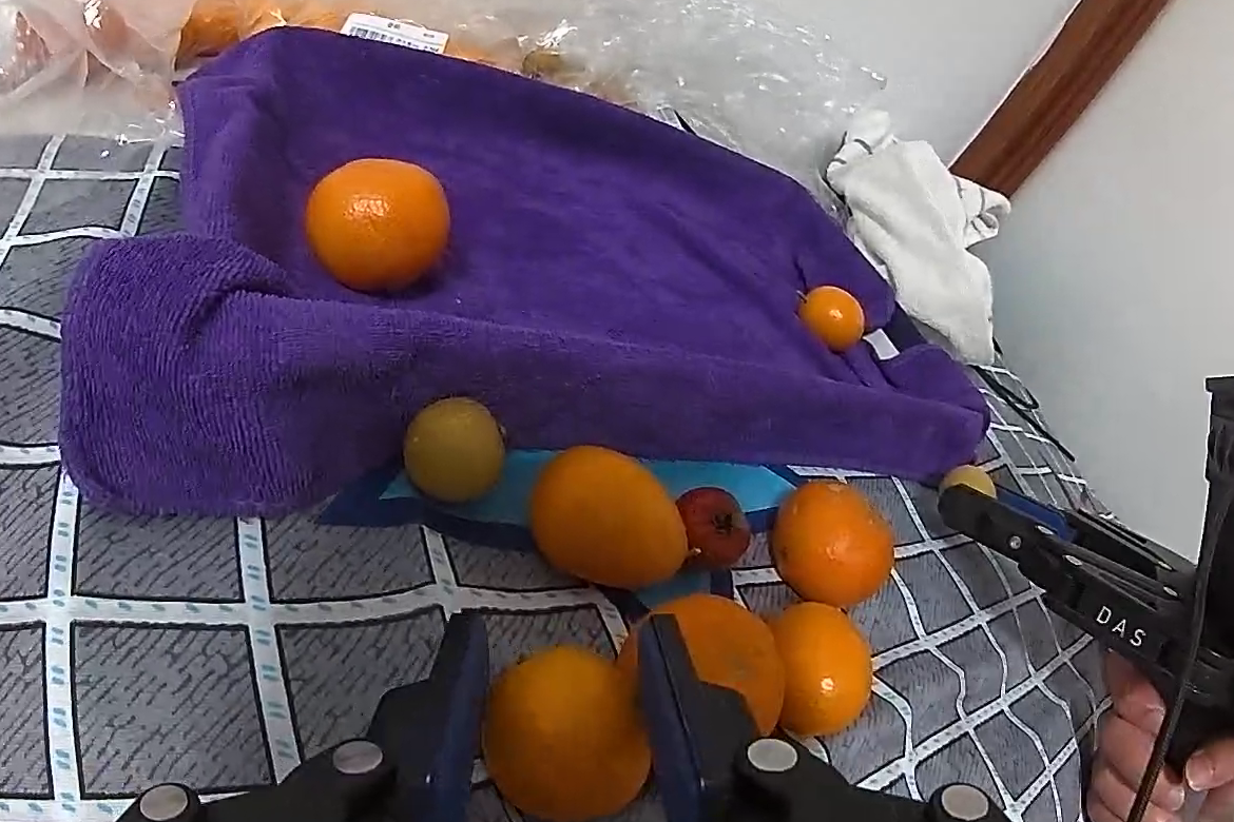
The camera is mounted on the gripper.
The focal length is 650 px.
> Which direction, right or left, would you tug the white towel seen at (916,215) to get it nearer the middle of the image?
Left
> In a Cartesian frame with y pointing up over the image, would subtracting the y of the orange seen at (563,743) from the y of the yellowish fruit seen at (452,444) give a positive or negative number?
Positive
